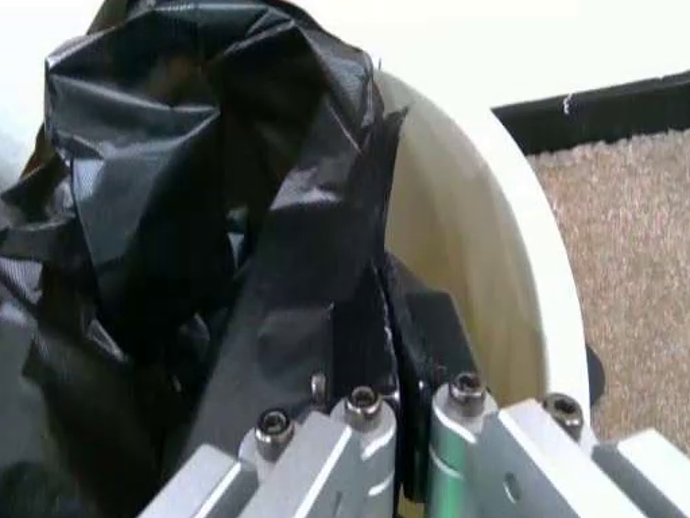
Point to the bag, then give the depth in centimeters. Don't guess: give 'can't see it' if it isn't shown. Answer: (201, 243), 20.0 centimetres
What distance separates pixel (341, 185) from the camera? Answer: 14.0 centimetres
